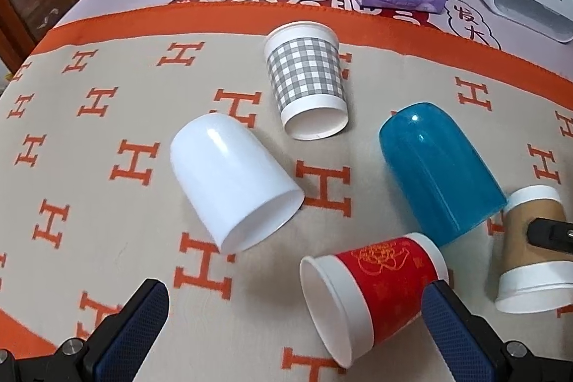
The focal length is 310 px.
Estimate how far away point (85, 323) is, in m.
0.195
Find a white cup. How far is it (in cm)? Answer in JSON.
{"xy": [233, 183], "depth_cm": 18.4}
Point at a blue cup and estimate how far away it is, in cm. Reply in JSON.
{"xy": [439, 173], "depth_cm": 19.1}
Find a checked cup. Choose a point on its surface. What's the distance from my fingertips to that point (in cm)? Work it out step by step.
Where the fingertips would meet: at (290, 277), depth: about 13.1 cm
Checked cup: at (308, 82), depth: about 21.8 cm
Forward = object depth - fingertip depth = 21.8 - 13.1 = 8.7 cm
Right of the fingertips: about 1.3 cm
Down from the fingertips: about -12.1 cm
Distance = sqrt(forward^2 + right^2 + down^2) = sqrt(8.7^2 + 1.3^2 + (-12.1)^2) = 15.0 cm
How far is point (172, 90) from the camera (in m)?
0.291
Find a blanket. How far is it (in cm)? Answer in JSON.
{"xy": [104, 159], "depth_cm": 25.8}
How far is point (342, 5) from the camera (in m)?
0.361
